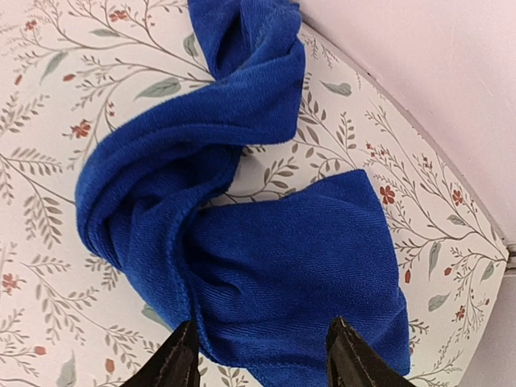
tool tip to the blue towel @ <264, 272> ... 52 mm
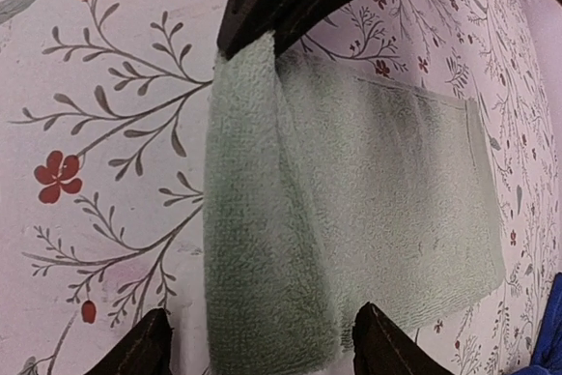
tool tip to the cloth @ <388, 360> ... 41 mm
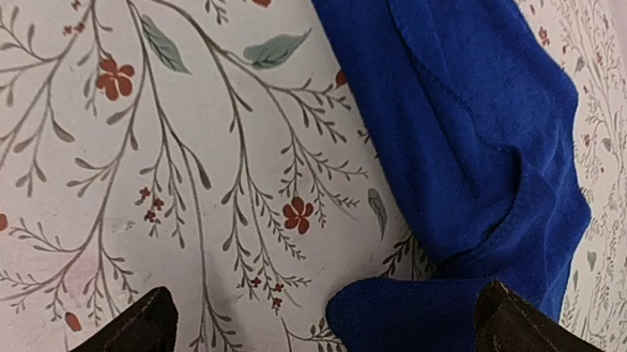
tool tip to the blue towel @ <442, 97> ... 113 mm
